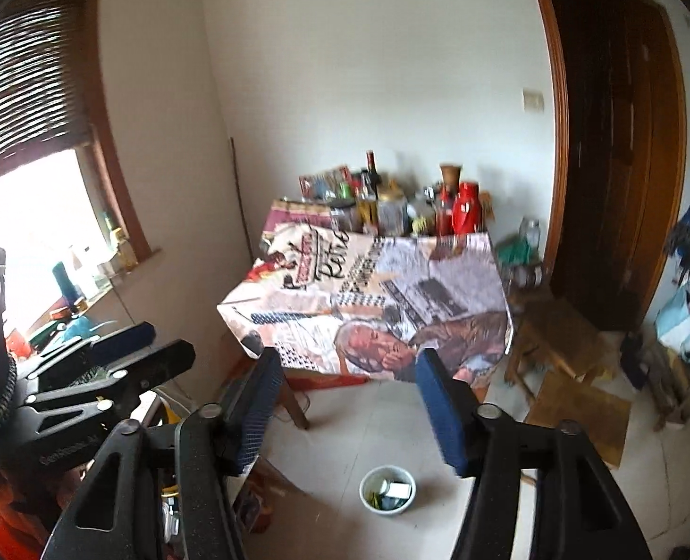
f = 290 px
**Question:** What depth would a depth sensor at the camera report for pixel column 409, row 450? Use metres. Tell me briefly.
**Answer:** 1.001 m.

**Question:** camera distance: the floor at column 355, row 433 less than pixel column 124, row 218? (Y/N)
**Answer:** N

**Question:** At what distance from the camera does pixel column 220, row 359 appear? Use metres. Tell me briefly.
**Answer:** 1.324 m.

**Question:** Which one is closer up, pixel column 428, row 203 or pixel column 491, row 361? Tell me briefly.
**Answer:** Pixel column 491, row 361, by the look of it.

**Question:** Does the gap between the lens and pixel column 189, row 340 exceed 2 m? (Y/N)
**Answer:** N

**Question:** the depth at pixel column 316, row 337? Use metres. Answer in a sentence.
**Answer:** Its depth is about 0.707 m.

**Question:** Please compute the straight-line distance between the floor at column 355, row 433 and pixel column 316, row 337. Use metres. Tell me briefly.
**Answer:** Around 0.660 m.

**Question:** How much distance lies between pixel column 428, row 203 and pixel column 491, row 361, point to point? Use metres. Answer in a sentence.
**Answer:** It comes to 0.717 m.

